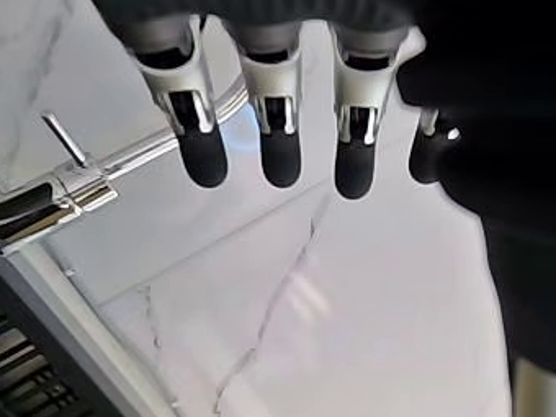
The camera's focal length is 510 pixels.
Q: Using depth, how far is pixel 360,203 from pixel 445,394? Use cm.
A: Approx. 37.9 cm
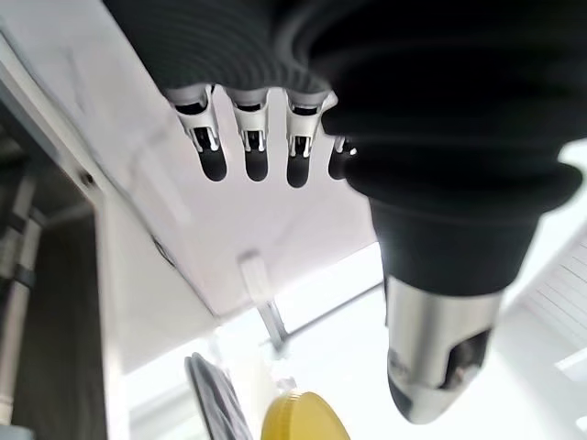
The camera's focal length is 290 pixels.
Q: Using depth, how far is pixel 15,136 from pixel 388,291? Use cm.
A: Approx. 41.5 cm
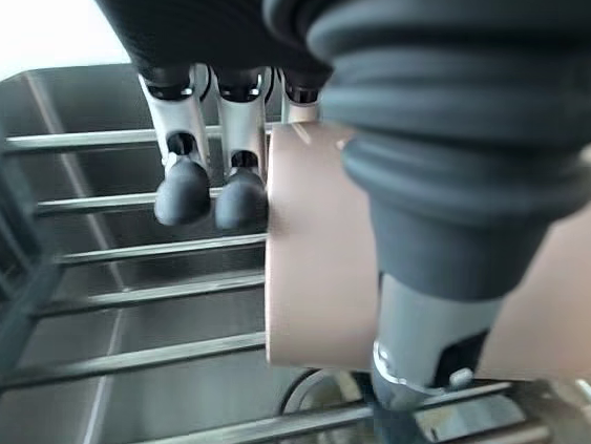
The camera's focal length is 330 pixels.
Q: Using depth, how far is pixel 332,272 from pixel 292,65? Use cm.
A: Approx. 5.7 cm
